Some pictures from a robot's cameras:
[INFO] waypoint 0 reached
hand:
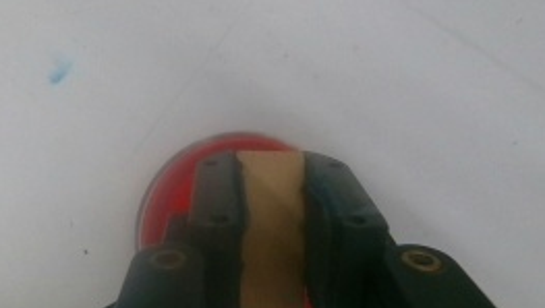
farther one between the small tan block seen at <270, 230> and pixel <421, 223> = pixel <421, 223>
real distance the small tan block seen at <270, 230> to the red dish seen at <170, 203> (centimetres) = 7.6
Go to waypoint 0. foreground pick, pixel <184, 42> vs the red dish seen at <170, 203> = red dish seen at <170, 203>
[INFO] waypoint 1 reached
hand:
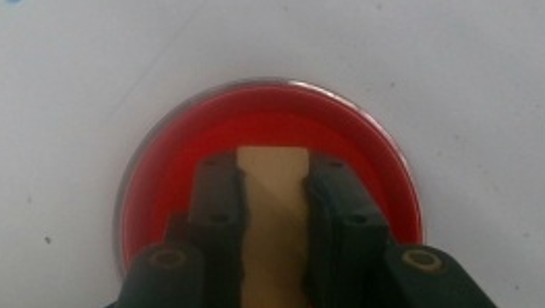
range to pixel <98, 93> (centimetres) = 12.7
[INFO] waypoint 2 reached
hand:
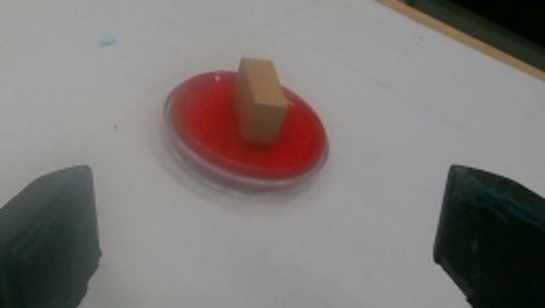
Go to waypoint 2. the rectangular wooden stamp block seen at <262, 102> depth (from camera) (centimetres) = 18.5
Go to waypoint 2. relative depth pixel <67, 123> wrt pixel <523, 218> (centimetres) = 11.6
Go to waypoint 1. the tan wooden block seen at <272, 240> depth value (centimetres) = 9.3
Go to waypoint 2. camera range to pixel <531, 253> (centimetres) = 7.7
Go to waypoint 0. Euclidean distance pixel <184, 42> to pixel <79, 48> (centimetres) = 4.5
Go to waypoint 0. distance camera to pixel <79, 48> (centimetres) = 18.6
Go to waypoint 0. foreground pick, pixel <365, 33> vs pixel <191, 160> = pixel <191, 160>
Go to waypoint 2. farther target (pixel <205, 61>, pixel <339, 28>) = pixel <339, 28>
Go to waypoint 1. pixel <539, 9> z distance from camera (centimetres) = 15.0
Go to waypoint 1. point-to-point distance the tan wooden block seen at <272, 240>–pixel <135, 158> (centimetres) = 5.3
